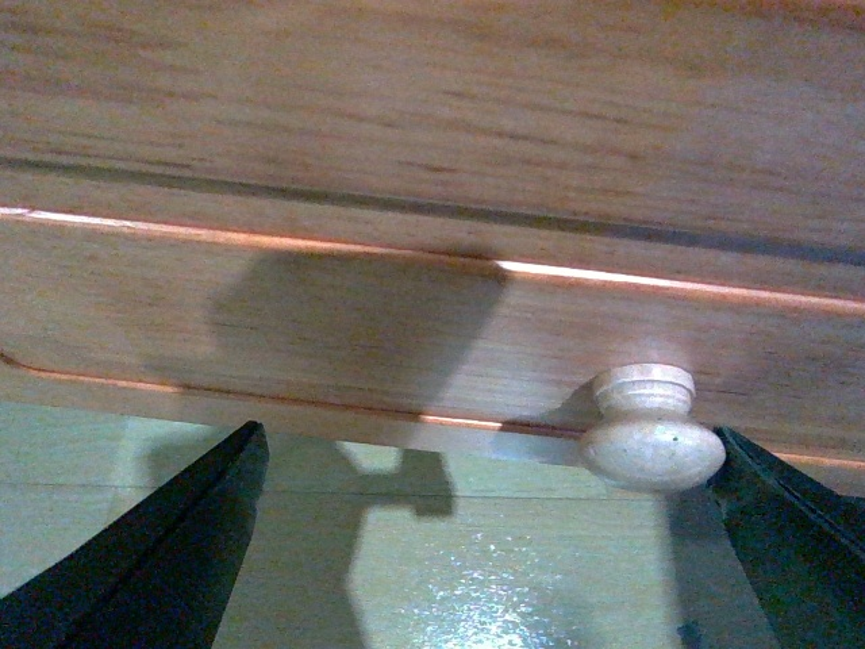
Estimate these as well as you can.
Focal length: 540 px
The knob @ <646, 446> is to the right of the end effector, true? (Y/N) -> Y
